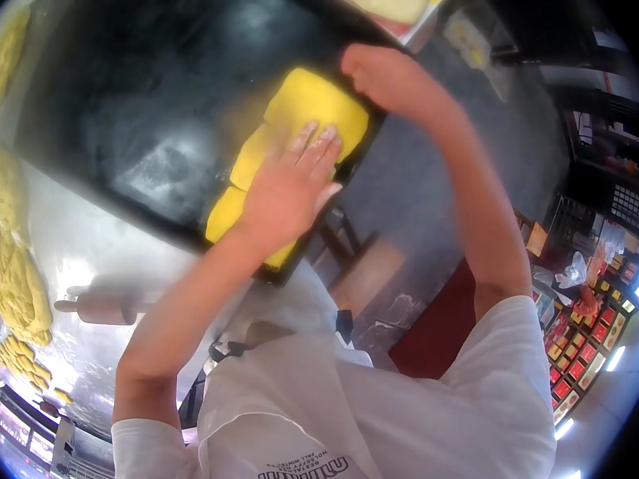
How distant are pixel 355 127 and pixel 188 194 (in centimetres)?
25.6

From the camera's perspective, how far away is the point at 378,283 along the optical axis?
0.728m

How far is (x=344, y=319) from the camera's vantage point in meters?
0.426

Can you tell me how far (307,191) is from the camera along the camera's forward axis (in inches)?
11.68

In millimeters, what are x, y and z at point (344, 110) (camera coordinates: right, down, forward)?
(38, -180, 308)

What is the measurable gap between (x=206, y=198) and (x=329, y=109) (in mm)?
213

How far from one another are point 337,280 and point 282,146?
0.478 metres

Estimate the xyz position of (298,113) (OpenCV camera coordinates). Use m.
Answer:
(-0.026, -0.169, 0.297)

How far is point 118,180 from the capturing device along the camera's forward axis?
266 millimetres

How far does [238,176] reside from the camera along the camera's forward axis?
0.313 metres

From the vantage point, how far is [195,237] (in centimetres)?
33.6

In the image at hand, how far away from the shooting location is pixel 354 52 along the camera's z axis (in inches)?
8.98

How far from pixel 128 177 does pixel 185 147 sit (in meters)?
0.103

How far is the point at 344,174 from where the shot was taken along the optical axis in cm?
34.8

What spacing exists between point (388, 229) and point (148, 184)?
5.101ft

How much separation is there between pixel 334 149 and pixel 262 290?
31.4cm

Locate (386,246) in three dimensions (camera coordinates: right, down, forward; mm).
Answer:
(191, 22, 686)

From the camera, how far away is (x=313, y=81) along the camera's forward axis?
0.927ft
